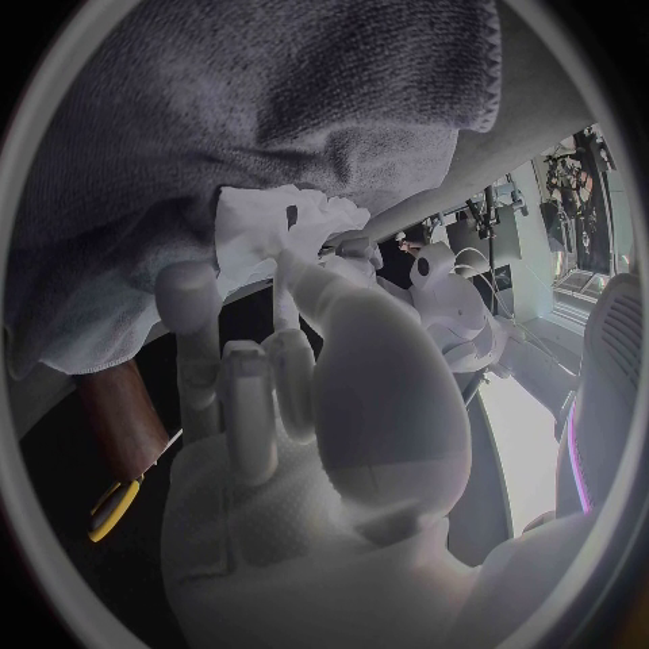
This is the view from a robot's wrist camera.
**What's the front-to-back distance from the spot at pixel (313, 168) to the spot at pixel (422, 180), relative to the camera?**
7.4 centimetres

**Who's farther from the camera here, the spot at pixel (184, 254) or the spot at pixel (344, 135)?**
the spot at pixel (184, 254)

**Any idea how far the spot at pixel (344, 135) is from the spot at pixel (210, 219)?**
6.4 centimetres

